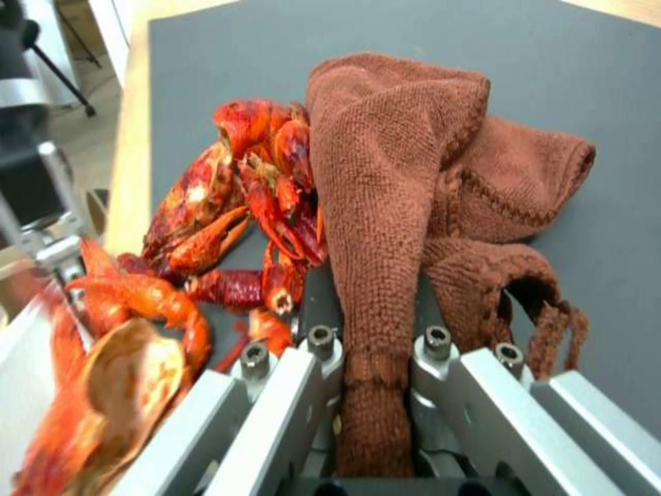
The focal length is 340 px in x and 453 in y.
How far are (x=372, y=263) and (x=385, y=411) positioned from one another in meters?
0.032

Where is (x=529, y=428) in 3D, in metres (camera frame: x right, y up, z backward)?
(0.036, -0.025, -0.062)

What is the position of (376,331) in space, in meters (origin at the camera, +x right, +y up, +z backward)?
(0.012, -0.016, -0.092)

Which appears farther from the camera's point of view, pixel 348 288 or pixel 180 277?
pixel 180 277

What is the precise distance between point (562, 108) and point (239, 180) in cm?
20.0

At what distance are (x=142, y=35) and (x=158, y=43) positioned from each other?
4.3cm

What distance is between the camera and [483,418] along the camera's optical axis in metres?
0.070

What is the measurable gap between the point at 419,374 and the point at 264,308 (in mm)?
70

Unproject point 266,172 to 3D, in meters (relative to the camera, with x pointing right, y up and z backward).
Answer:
(-0.032, 0.029, -0.163)

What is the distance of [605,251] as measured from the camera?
14.3 cm

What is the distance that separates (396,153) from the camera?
12.6 centimetres

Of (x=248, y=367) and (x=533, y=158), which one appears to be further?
(x=533, y=158)

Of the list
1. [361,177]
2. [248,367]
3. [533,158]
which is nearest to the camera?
[248,367]

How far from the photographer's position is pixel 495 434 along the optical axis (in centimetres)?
6.7

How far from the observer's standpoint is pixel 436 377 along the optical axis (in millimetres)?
84

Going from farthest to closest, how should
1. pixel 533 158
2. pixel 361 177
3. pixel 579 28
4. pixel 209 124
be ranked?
pixel 579 28 > pixel 209 124 > pixel 533 158 > pixel 361 177

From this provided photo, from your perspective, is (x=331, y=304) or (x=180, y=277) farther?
(x=180, y=277)

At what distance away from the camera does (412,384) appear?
0.297ft

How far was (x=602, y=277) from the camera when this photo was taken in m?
0.137

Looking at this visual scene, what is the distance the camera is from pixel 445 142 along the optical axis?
0.143 m

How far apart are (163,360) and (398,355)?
86 mm

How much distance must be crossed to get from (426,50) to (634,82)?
0.467 feet

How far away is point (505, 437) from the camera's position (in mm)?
65
